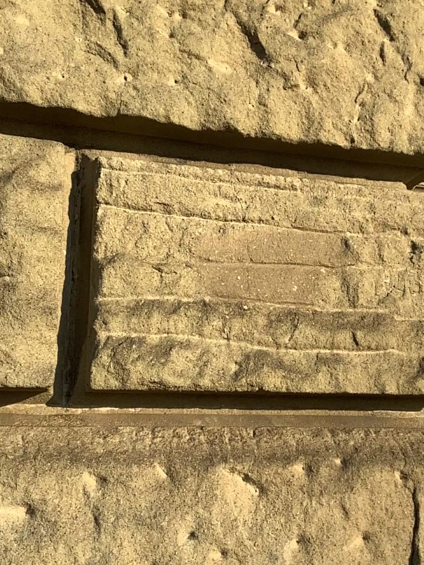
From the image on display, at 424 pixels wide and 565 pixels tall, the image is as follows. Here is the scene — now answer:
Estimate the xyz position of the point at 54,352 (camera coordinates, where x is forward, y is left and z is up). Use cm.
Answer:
(130, 27, -12)

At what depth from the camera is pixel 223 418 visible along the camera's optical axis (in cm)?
135

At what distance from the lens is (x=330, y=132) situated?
1493 millimetres

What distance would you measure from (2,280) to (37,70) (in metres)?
0.40

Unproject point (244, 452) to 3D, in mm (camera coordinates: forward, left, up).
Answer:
(1284, -57, -299)

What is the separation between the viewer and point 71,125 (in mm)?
1417

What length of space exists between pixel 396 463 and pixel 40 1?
1081 millimetres

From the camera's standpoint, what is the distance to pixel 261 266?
1400 mm

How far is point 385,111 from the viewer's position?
1529 millimetres

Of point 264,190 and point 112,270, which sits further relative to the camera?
point 264,190

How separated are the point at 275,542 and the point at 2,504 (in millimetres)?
454

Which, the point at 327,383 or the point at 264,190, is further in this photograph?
the point at 264,190

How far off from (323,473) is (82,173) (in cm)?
69

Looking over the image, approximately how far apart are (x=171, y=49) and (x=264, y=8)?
23cm

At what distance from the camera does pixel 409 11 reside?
1606mm

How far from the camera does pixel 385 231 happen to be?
4.89 feet

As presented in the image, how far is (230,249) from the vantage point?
4.58ft

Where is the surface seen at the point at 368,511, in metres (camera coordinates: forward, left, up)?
(1.31, -0.28, -0.41)

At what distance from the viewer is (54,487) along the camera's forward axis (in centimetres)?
119

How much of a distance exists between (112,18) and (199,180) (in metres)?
0.35

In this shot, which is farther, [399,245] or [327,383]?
[399,245]
